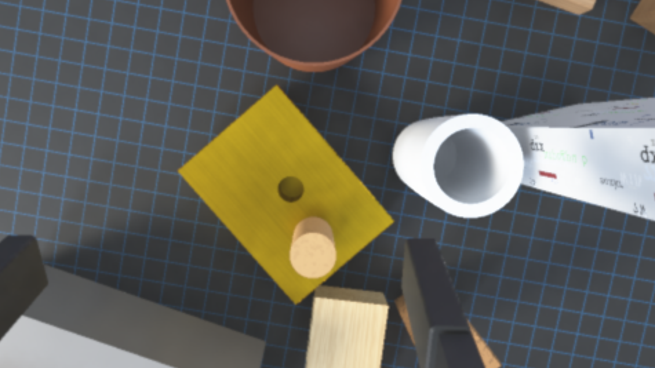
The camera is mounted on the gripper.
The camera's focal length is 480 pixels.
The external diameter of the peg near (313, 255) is 1.9 cm.
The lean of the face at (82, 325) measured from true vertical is 0°.
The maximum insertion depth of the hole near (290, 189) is 1.7 cm.
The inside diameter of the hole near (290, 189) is 1.3 cm.
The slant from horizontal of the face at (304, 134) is 0°.
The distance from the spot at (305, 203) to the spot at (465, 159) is 8.1 cm.
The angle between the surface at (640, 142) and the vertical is 0°.
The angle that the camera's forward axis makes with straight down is 7°.
